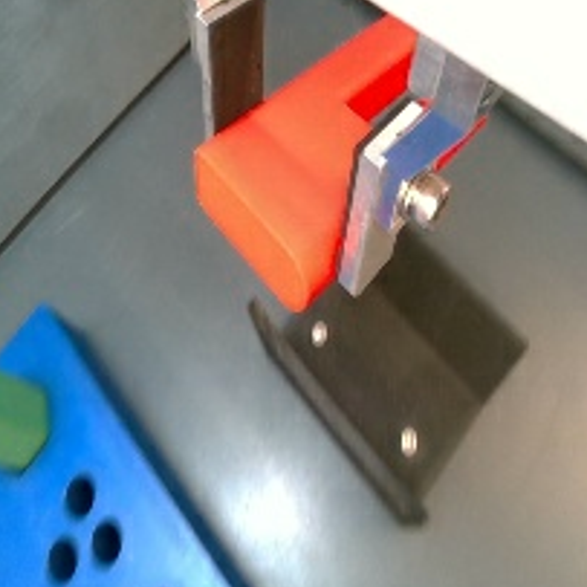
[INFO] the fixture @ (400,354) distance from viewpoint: 302 mm
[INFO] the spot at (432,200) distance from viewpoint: 109 mm
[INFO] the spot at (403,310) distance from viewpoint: 307 mm
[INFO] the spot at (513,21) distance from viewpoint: 65 mm
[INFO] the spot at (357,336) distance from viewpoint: 308 mm
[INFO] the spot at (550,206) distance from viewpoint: 327 mm
